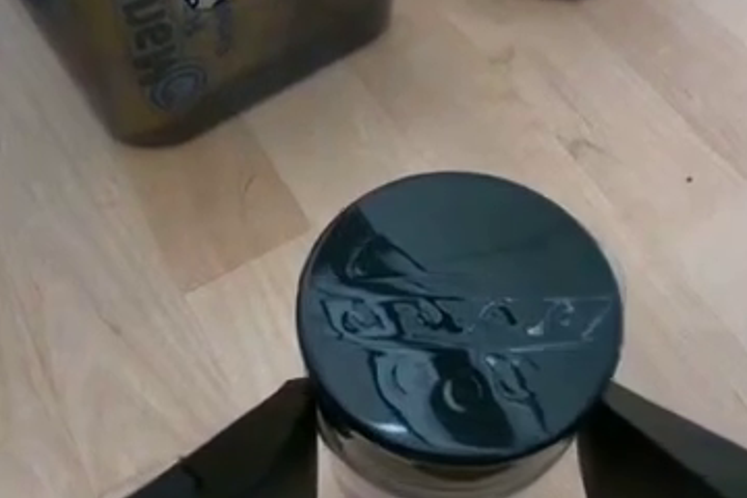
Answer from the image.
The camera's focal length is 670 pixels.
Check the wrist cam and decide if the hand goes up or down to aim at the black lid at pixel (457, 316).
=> Up.
